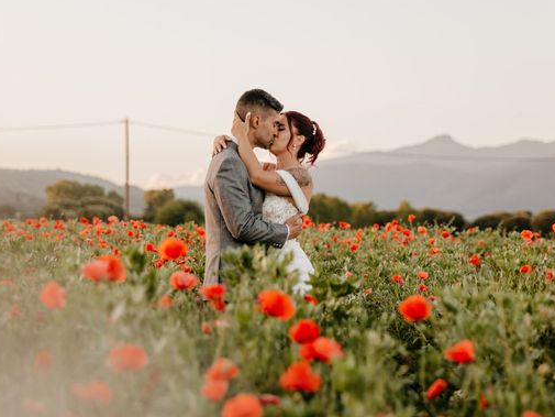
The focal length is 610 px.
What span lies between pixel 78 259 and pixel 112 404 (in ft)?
4.06

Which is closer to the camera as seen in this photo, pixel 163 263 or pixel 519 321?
pixel 519 321

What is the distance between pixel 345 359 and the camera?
2.84 m

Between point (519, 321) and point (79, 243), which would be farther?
point (79, 243)

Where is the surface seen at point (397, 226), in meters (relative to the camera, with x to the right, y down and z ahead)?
(2.02, 0.30, 10.22)

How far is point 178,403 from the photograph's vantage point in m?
2.58

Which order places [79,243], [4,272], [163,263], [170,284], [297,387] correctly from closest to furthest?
[297,387], [170,284], [4,272], [163,263], [79,243]

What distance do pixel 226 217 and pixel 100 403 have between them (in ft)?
6.85

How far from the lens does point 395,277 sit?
20.5ft

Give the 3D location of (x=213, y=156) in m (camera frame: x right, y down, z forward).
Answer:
(-0.51, -0.41, 4.87)

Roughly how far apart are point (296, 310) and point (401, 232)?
6.88 m

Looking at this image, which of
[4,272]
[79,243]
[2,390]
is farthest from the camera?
[79,243]

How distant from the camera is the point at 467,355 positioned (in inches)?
115

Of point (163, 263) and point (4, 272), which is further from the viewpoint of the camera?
point (163, 263)

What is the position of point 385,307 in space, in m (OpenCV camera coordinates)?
(1.12, 1.03, 6.30)

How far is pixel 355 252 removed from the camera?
9271mm

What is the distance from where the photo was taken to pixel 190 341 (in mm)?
2932

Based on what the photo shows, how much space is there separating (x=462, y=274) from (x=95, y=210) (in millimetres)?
46537

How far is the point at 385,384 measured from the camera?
127 inches

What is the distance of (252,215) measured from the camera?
15.5ft

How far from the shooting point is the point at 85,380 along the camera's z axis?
3.02m

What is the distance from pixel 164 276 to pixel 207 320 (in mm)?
447

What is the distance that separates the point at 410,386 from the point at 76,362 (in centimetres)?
265
